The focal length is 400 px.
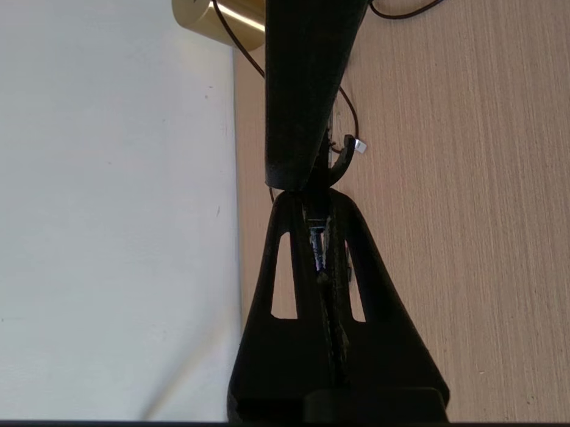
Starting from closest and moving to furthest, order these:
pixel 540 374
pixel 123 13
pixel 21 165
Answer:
1. pixel 540 374
2. pixel 21 165
3. pixel 123 13

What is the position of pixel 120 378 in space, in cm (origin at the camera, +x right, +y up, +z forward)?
(-18.5, -18.5, 44.0)

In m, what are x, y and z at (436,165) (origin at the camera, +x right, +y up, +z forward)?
(0.146, 0.047, 0.388)

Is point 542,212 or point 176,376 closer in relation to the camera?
point 542,212

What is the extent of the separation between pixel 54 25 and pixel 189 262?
31.5 centimetres

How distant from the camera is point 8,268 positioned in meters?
0.38

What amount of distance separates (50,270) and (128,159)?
15.4cm

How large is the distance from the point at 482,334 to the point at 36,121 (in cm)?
48.9

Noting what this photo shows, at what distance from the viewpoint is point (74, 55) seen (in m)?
0.45

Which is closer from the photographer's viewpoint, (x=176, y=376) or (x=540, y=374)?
(x=540, y=374)

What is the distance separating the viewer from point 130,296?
45.8cm

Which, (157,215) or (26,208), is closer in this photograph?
(26,208)

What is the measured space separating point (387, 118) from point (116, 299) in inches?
14.16

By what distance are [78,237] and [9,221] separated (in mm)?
65

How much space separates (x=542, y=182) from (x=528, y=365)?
15.2cm

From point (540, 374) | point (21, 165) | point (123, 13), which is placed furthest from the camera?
point (123, 13)

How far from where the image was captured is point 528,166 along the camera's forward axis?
332mm

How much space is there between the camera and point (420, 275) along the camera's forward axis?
0.40 m

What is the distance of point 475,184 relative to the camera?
0.36m

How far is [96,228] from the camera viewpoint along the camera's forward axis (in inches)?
17.31

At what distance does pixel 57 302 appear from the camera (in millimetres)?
403

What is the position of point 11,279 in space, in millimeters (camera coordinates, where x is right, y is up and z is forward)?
(-266, -64, 379)

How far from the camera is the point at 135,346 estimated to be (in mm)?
454
